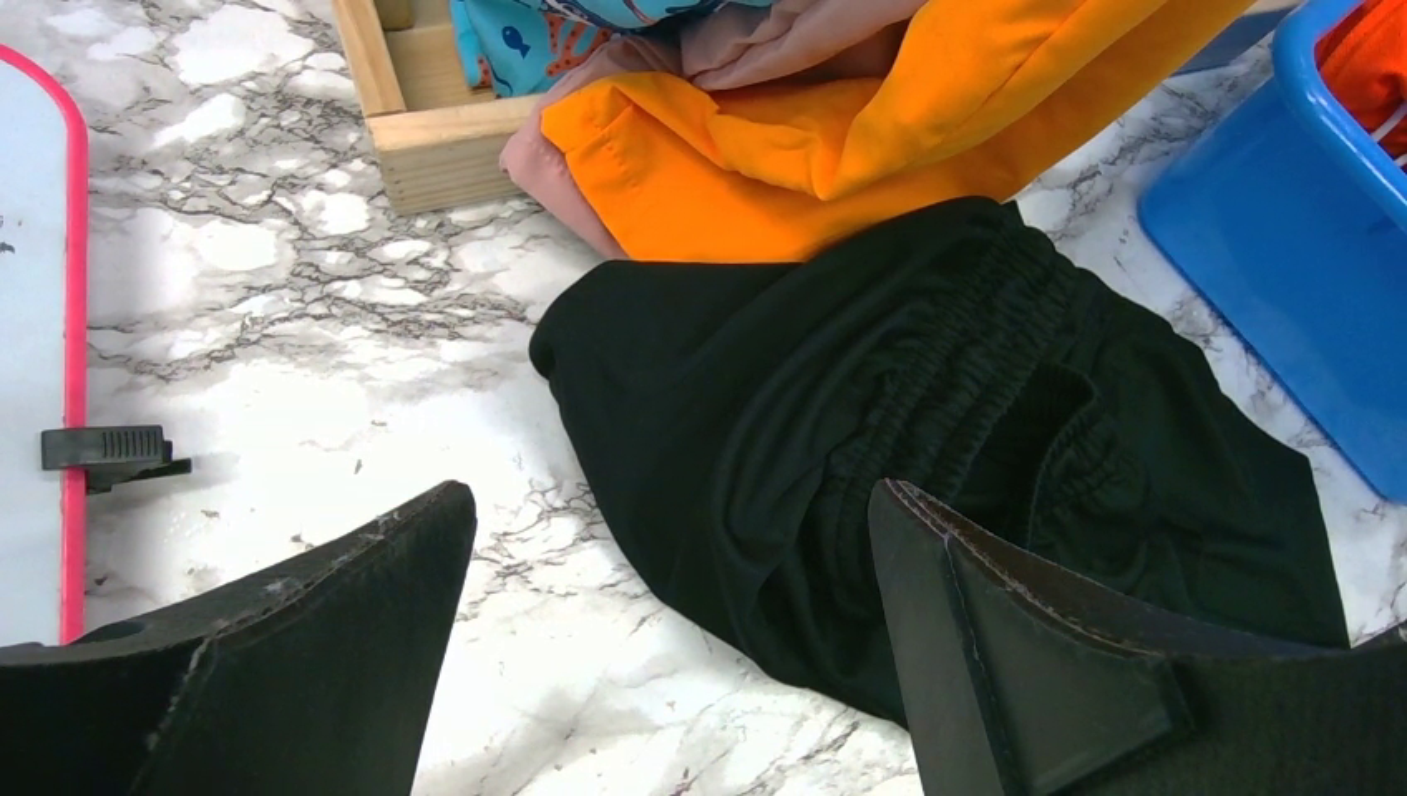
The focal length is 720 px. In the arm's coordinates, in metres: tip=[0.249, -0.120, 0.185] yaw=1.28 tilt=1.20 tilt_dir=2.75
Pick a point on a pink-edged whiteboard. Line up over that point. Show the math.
Pink-edged whiteboard: pixel (42, 128)
Going straight down, the gripper lands at: (593, 573)
Gap right in the picture ~ -0.211 m
Gap up in the picture ~ 0.152 m
Picture right, in the arm's axes = (cos(yaw), sin(yaw)) = (cos(1.28), sin(1.28)) = (0.287, 0.958)
Picture up, in the arm's axes = (-sin(yaw), cos(yaw)) = (-0.958, 0.287)
Move = gap right * picture right + gap up * picture up = -0.211 * (0.287, 0.958) + 0.152 * (-0.958, 0.287) = (-0.206, -0.159) m
Goal = tip + move = (0.249, -0.120) + (-0.206, -0.159) = (0.043, -0.279) m
Length of the move = sqrt((-0.206)**2 + (-0.159)**2) = 0.260 m
Lined up before the move (within 0.02 m)? 0.260 >= 0.02, so no
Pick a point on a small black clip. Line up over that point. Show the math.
Small black clip: pixel (120, 451)
Going straight down, the gripper lands at: (593, 573)
Gap right in the picture ~ -0.163 m
Gap up in the picture ~ 0.033 m
Picture right, in the arm's axes = (cos(yaw), sin(yaw)) = (cos(1.28), sin(1.28)) = (0.287, 0.958)
Picture up, in the arm's axes = (-sin(yaw), cos(yaw)) = (-0.958, 0.287)
Move = gap right * picture right + gap up * picture up = -0.163 * (0.287, 0.958) + 0.033 * (-0.958, 0.287) = (-0.078, -0.147) m
Goal = tip + move = (0.249, -0.120) + (-0.078, -0.147) = (0.171, -0.267) m
Length of the move = sqrt((-0.078)**2 + (-0.147)**2) = 0.166 m
Lined up before the move (within 0.02 m)? 0.166 >= 0.02, so no
